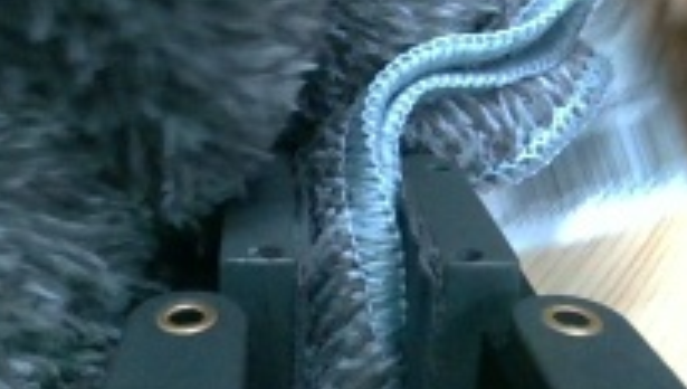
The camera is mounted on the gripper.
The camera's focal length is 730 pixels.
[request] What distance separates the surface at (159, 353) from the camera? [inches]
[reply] 2.7 inches
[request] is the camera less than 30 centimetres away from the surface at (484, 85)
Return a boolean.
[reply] true
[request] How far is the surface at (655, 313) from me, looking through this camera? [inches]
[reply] 7.1 inches
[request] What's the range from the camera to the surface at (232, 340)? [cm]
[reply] 7.1 centimetres
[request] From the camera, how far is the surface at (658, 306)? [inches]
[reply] 7.1 inches
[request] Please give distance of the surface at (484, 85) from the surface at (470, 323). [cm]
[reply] 6.3 centimetres
